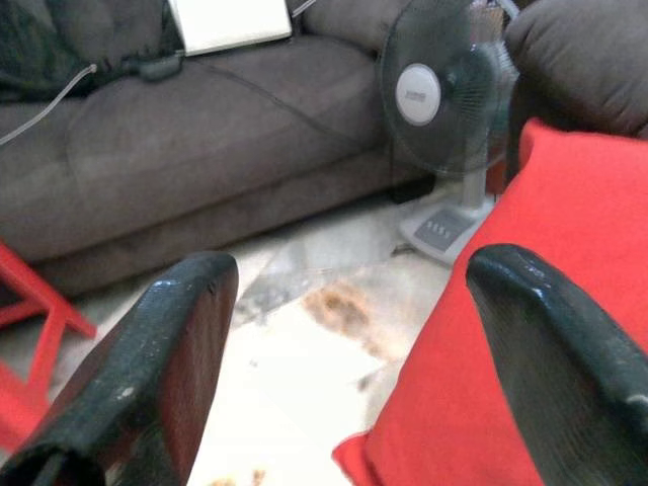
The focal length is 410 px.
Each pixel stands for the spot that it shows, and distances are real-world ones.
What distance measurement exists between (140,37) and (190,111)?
0.432 meters

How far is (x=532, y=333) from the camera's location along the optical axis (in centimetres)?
7.4

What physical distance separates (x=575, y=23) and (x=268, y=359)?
2.290ft

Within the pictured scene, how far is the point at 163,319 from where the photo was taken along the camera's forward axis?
6.5cm

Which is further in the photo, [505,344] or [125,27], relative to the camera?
[125,27]

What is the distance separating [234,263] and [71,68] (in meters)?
1.190

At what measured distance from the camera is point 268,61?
88.8 centimetres

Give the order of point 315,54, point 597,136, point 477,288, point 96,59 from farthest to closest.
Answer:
point 96,59 → point 315,54 → point 597,136 → point 477,288

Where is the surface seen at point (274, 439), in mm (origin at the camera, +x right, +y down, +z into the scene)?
(-85, 323, 667)

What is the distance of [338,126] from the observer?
2.889 feet

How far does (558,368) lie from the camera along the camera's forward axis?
6.7cm

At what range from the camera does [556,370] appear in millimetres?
67

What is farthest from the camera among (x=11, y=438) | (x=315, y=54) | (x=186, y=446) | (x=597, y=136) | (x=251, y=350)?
(x=315, y=54)

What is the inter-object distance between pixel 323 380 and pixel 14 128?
0.797 m

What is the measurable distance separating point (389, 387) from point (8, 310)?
0.784 metres

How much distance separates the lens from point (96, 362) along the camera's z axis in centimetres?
5.9

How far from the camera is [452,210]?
3.169 ft

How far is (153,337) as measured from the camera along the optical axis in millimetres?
62

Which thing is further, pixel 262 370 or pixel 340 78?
pixel 340 78

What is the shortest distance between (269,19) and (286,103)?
13.67 inches

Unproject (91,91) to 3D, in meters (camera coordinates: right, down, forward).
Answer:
(-0.587, -0.376, 1.016)

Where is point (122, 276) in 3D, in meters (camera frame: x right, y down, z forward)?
(-0.464, 0.079, 0.925)
